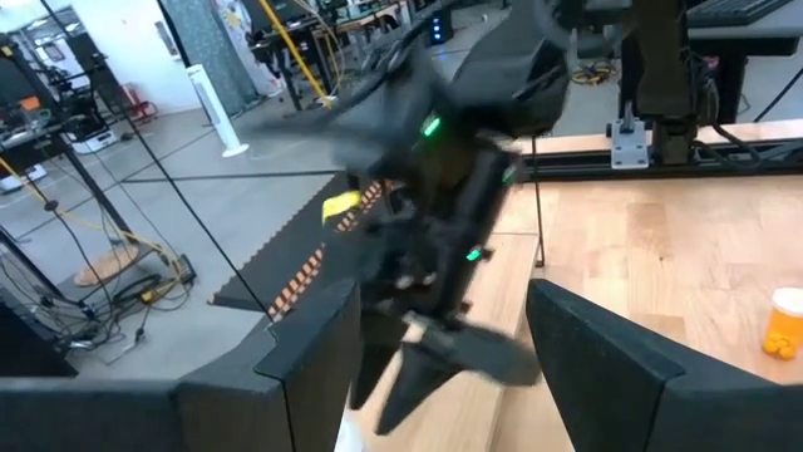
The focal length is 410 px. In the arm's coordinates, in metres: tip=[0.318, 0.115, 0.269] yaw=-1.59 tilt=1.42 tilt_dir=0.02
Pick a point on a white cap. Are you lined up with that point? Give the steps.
White cap: at (784, 305)
Going straight down, the gripper lands: below the picture
Error right in the picture: about 0.251 m
Error up in the picture: about 0.168 m
Picture right, in the arm's axes = (cos(yaw), sin(yaw)) = (cos(-1.59), sin(-1.59)) = (-0.019, -1.000)
Picture up, in the arm's axes = (-sin(yaw), cos(yaw)) = (1.000, -0.019)
Move = error right * picture right + error up * picture up = 0.251 * (-0.019, -1.000) + 0.168 * (1.000, -0.019) = (0.163, -0.254) m
Target = tip + move = (0.318, 0.115) + (0.163, -0.254) = (0.481, -0.139) m
Length of the move = sqrt(0.163^2 + (-0.254)^2) = 0.302 m
Lined up (within 0.02 m)? 0.302 >= 0.02, so no
